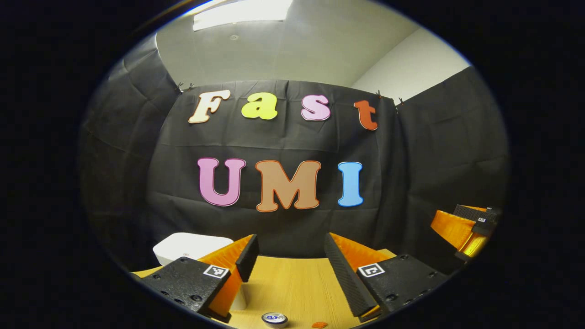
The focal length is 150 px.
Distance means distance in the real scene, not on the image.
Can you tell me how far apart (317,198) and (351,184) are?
20.3 centimetres

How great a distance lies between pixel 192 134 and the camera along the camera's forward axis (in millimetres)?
744

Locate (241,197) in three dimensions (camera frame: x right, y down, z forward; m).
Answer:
(-0.264, 0.184, 0.708)

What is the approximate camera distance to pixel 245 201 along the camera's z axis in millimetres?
705

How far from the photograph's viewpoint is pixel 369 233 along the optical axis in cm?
64.2

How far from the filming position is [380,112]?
757mm

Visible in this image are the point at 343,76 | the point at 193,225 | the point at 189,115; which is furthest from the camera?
the point at 343,76

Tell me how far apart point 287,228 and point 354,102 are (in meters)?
0.972

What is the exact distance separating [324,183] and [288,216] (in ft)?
0.904

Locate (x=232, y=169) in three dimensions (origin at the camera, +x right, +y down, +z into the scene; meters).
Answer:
(-0.317, 0.022, 0.722)

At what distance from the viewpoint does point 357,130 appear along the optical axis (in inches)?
29.74

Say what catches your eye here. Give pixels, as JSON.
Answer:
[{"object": "wooden desktop", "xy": [292, 283]}]

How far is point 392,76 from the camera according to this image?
0.839m

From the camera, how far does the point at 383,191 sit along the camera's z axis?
2.172 feet

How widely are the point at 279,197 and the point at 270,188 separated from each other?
0.069 meters

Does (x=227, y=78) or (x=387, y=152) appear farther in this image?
(x=227, y=78)

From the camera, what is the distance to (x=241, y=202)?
2.309 feet

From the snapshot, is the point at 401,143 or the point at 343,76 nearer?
the point at 401,143
